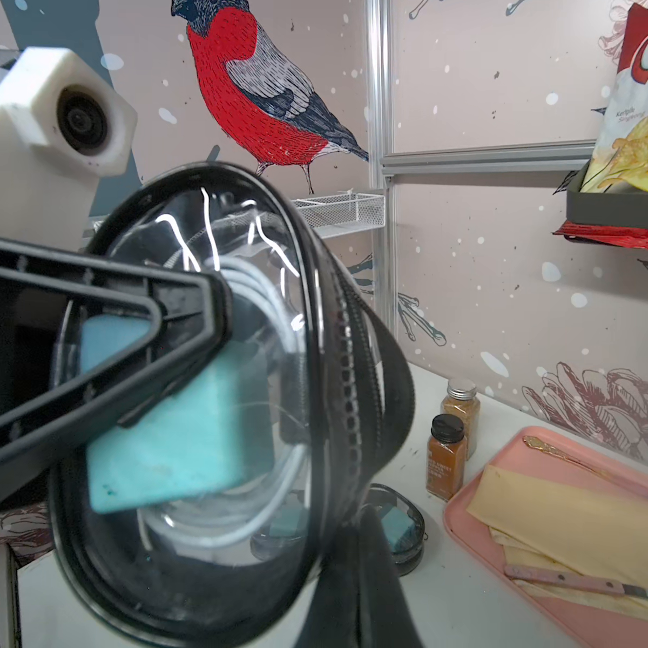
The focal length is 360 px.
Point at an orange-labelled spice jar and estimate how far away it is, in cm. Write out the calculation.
Location: (447, 444)
Edge pixels: (445, 499), (448, 414)
Span in the image = sqrt((448 - 445)^2 + (499 - 414)^2) = 85 px
Physical span ≈ 11.1 cm
Distance from the camera = focal length * physical span / span in the image = 360 * 11.1 / 85 = 47.0 cm
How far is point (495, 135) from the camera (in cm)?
61.5
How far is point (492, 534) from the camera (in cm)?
44.7
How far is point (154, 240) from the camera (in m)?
0.10
